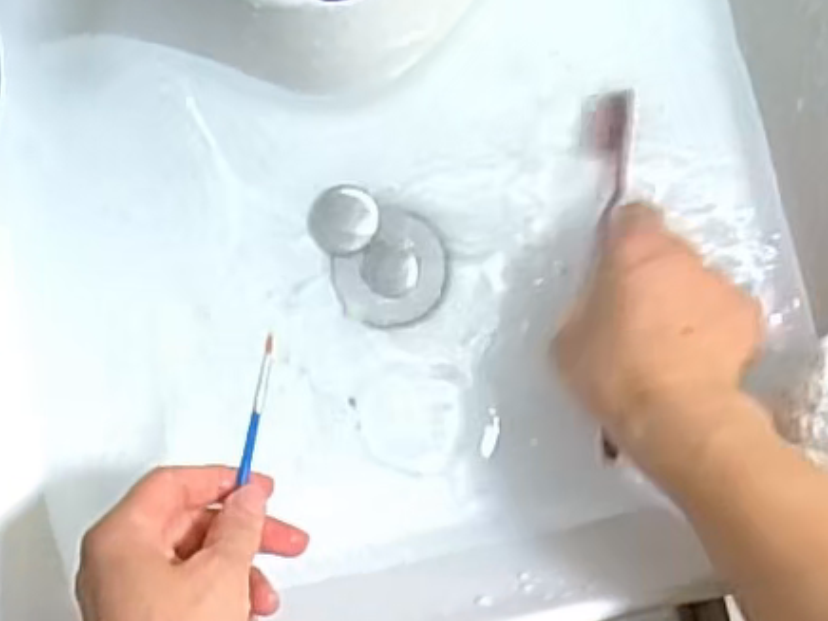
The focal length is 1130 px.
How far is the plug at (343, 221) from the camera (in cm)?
58.2
